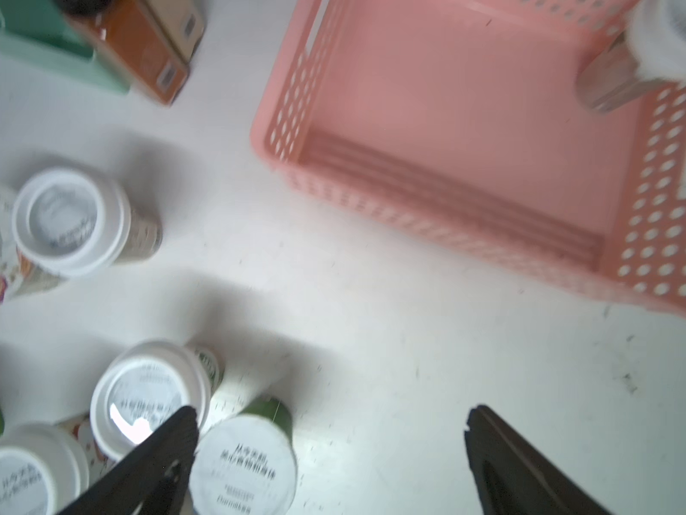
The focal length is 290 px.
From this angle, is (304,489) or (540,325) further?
(540,325)

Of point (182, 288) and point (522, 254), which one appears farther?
point (182, 288)

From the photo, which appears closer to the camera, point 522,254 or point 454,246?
point 522,254

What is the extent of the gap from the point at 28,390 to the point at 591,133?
0.576m

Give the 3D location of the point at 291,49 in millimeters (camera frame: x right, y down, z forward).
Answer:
(-37, -136, 201)

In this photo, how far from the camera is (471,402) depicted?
0.889 feet

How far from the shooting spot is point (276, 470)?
190 mm

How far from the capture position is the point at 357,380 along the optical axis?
265 mm

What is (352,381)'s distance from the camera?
265mm

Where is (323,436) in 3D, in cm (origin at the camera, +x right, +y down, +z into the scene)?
(-1.8, 15.0, 25.9)

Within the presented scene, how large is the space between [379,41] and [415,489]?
0.396 m

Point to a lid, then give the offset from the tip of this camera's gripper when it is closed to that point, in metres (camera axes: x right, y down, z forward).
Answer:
[142,392], offset (-0.129, 0.033, 0.090)

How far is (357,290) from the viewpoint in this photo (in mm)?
272

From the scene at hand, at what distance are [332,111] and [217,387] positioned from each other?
26.0cm

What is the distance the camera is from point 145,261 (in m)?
0.258

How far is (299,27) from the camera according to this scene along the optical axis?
20.3 centimetres

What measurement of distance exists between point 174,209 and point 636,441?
47.4cm

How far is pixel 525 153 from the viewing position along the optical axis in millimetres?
293
